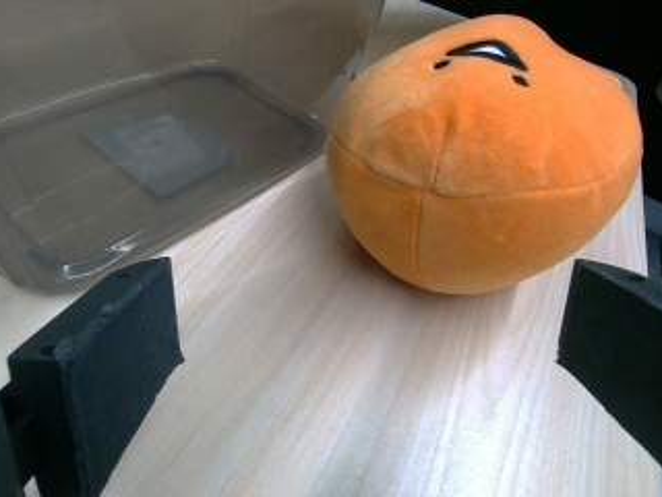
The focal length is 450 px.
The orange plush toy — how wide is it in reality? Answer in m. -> 0.120
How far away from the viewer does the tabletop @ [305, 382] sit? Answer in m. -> 0.174
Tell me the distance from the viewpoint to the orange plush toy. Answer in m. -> 0.139
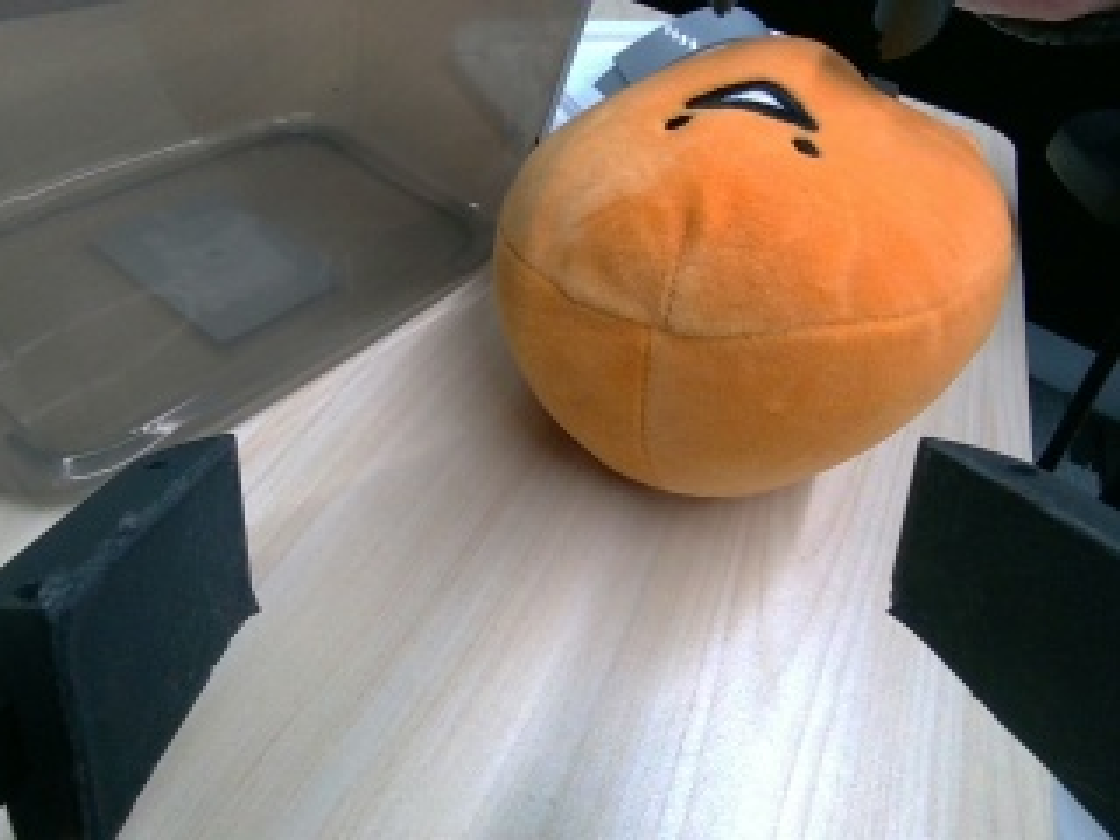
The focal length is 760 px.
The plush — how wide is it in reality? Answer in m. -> 0.114
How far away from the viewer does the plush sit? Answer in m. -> 0.145
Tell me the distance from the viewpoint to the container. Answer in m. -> 0.146
